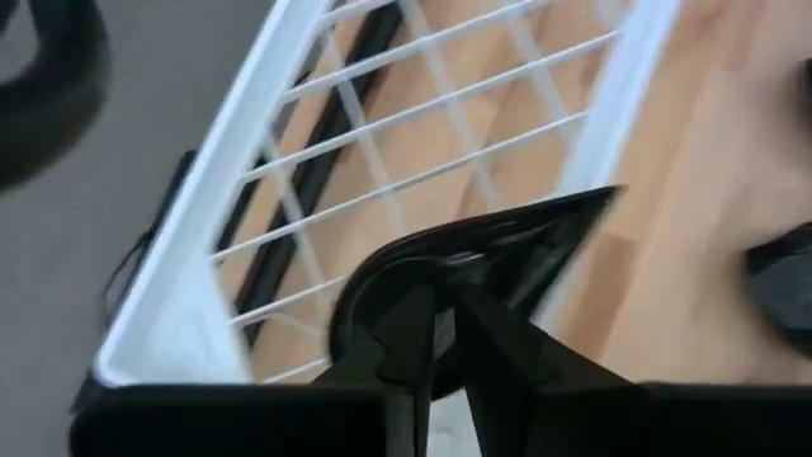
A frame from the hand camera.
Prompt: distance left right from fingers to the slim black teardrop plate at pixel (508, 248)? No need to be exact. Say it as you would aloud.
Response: right two centimetres

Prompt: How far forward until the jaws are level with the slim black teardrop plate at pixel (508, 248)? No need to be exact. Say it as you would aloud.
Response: one centimetre

